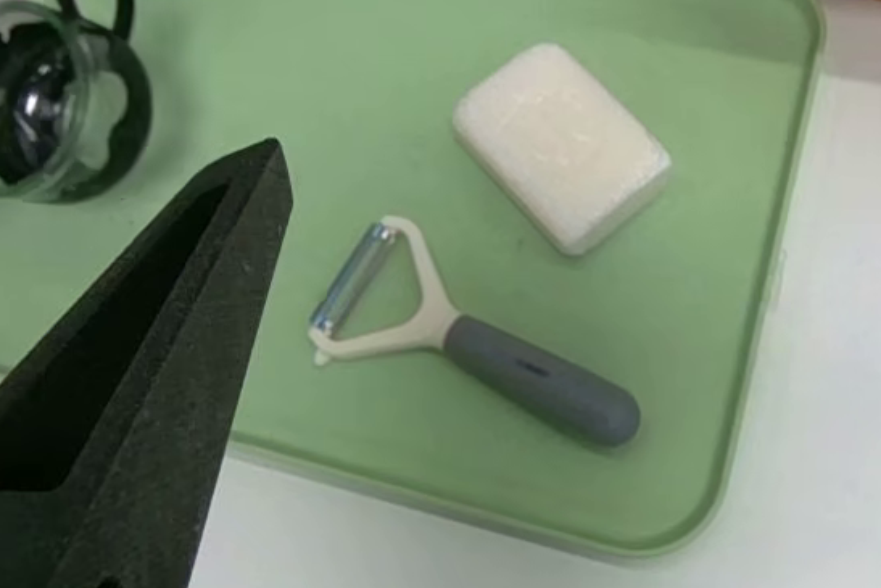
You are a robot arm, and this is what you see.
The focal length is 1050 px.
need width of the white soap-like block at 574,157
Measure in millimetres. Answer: 61 mm
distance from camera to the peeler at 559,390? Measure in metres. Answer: Roughly 0.40 m from the viewpoint.
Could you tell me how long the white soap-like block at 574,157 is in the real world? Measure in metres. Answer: It measures roughly 0.09 m.
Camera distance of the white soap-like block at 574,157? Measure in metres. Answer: That's 0.44 m.
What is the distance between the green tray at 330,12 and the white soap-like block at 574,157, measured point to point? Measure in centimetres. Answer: 16 cm or so.
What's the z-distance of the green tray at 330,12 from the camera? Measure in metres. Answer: Around 0.51 m.
